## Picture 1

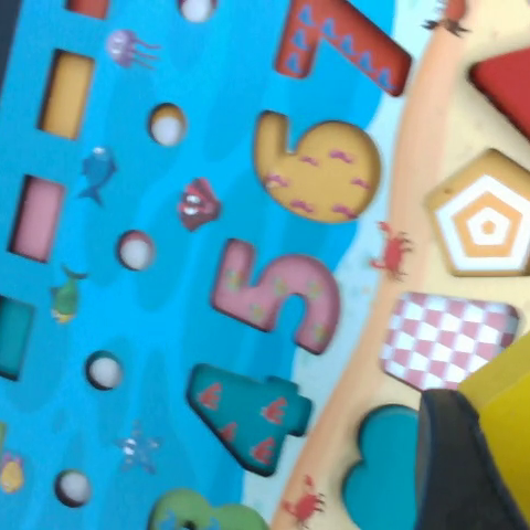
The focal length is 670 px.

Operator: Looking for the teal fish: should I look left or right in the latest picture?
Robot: left
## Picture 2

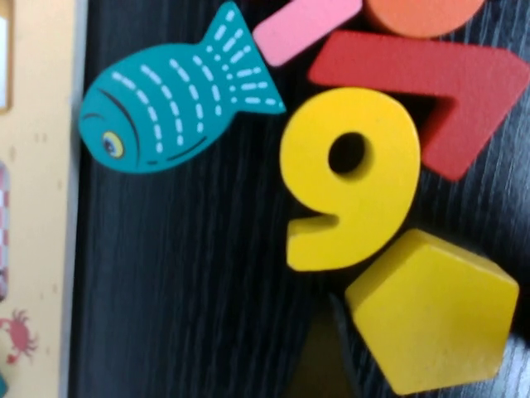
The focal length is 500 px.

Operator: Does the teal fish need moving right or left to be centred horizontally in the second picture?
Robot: right
